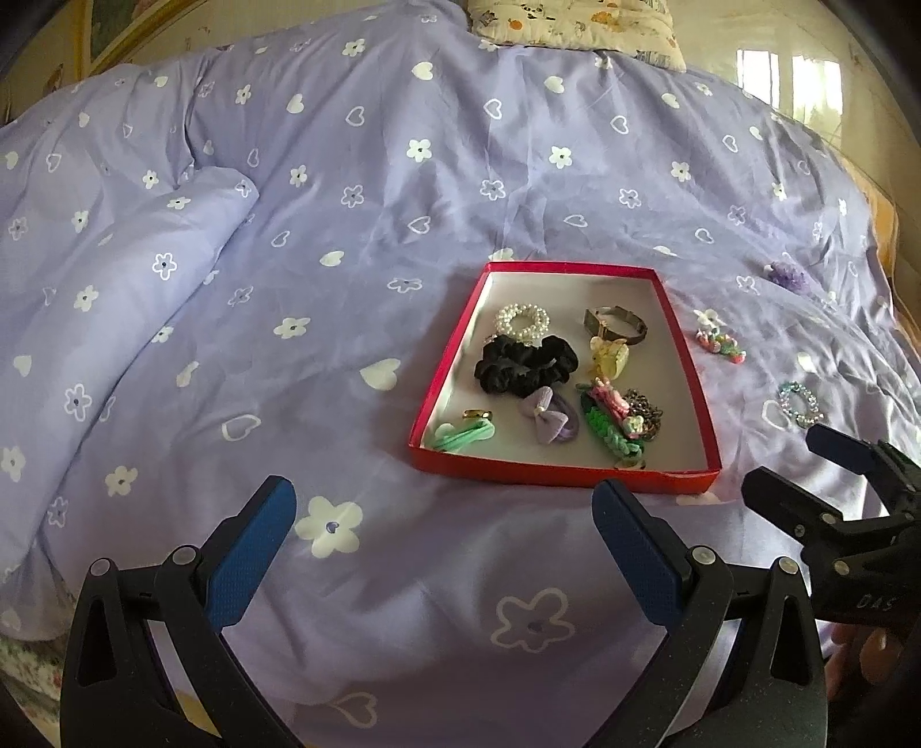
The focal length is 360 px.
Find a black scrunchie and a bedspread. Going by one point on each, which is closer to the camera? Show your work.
Black scrunchie: pixel (513, 367), depth ≈ 30.0 cm
Bedspread: pixel (247, 243), depth ≈ 53.8 cm
Compare the depths: 30.0 < 53.8
Closer: black scrunchie
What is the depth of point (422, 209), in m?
0.515
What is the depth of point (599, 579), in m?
0.140
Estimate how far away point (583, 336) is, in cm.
32.6
